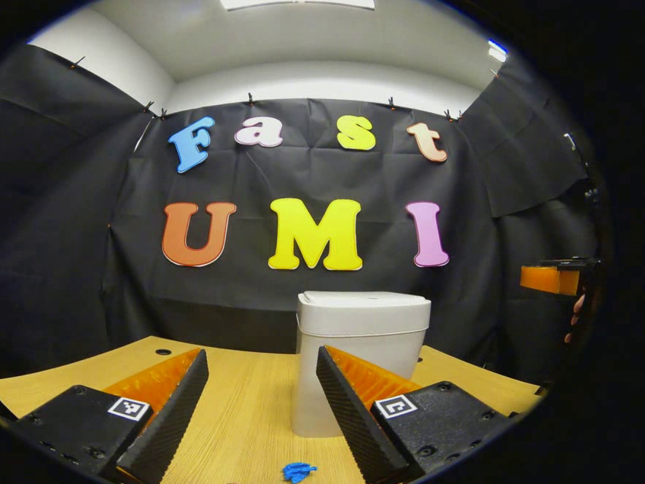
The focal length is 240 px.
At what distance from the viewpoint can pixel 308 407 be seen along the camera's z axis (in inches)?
9.78

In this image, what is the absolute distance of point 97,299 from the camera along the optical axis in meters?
0.529

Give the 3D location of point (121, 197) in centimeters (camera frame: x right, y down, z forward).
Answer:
(-82.1, -23.3, 69.0)

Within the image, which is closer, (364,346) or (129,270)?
(364,346)

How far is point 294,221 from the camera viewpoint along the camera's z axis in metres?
0.832

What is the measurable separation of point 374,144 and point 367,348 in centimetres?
100.6

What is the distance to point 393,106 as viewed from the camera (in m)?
1.060

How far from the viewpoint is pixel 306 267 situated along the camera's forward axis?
0.801 metres

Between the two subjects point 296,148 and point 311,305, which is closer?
point 311,305

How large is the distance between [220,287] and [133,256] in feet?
1.266

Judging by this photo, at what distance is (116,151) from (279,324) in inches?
42.19

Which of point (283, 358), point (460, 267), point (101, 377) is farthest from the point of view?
point (460, 267)

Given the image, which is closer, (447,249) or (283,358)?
(283,358)

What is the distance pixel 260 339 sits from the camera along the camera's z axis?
704 millimetres

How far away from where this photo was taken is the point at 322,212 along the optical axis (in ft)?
2.813

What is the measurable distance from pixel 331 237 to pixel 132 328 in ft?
2.865

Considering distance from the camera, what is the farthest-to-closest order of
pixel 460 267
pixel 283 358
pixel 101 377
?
pixel 460 267 → pixel 283 358 → pixel 101 377

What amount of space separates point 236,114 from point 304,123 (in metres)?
0.343

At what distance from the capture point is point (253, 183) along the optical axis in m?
0.846

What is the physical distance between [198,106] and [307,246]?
1092 mm

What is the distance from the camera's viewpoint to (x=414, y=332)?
0.900 ft

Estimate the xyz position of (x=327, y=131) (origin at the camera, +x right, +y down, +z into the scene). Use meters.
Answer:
(0.051, -0.565, 0.954)

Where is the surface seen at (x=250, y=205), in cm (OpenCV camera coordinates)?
(-26.2, -15.5, 82.3)
